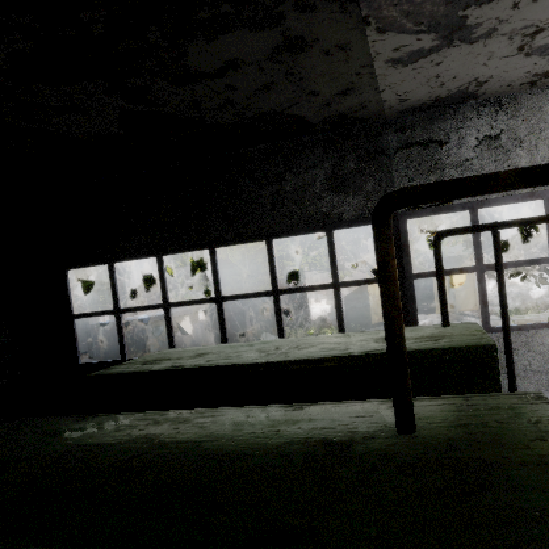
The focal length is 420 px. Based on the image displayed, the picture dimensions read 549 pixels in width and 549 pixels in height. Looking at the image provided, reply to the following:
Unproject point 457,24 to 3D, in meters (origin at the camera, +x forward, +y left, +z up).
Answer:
(5.02, -2.24, 3.04)

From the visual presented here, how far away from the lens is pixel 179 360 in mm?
6985

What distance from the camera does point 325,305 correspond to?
104 ft

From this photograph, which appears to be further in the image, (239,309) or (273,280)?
(239,309)

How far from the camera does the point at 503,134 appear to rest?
23.9 ft

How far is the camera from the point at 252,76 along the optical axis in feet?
19.6

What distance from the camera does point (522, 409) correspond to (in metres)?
2.67

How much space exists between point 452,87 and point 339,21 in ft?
9.77

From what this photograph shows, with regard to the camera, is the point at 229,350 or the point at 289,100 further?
the point at 229,350

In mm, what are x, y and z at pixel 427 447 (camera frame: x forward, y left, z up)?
(2346, -900, -1020)

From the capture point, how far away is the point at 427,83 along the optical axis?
659 centimetres

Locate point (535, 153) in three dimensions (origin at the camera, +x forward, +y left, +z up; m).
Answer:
(7.13, -4.67, 2.17)

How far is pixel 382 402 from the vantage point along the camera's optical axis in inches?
129

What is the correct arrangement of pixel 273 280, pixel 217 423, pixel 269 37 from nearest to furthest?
1. pixel 217 423
2. pixel 269 37
3. pixel 273 280

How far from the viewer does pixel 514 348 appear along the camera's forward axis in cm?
730

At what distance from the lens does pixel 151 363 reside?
7.13 metres

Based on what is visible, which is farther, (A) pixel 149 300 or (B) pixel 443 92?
(A) pixel 149 300

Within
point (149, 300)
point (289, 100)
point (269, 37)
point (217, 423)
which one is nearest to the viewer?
point (217, 423)

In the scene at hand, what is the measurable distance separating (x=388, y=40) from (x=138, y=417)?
5.19 m

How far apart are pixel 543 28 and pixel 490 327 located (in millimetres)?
4807

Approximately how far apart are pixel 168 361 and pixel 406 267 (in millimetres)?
4648

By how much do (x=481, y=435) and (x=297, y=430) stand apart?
4.08 ft

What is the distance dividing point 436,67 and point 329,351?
14.6 ft
